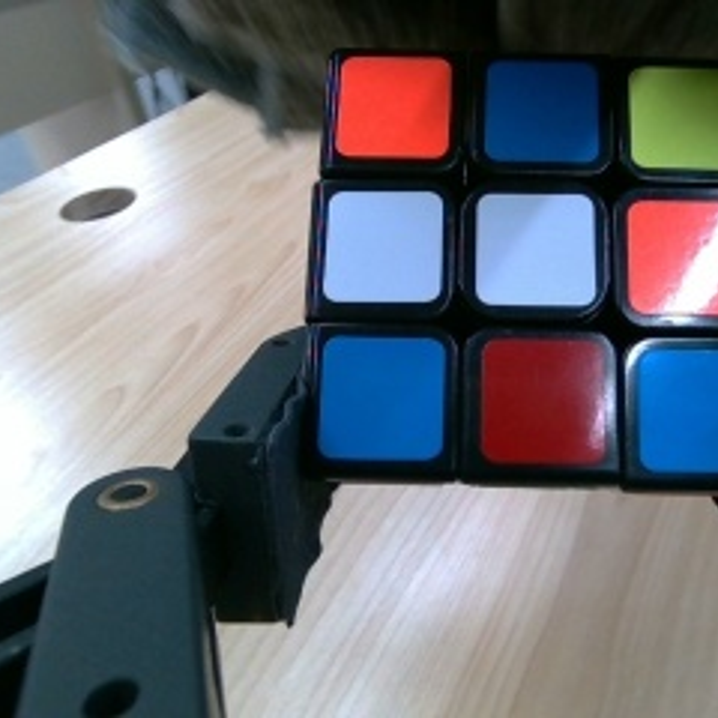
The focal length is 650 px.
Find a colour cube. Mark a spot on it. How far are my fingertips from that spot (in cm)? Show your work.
Where the fingertips would meet: pixel (511, 370), depth: about 11.2 cm
Colour cube: pixel (537, 288), depth: about 8.7 cm
Ahead = object depth - fingertip depth = 8.7 - 11.2 = -2.5 cm
Right of the fingertips: about 0.1 cm
Down from the fingertips: about -1.1 cm
Straight-line distance = sqrt(ahead^2 + right^2 + down^2) = sqrt((-2.5)^2 + 0.1^2 + (-1.1)^2) = 2.7 cm
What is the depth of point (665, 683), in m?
0.183
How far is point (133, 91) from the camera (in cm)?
173.4
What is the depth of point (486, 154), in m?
0.089
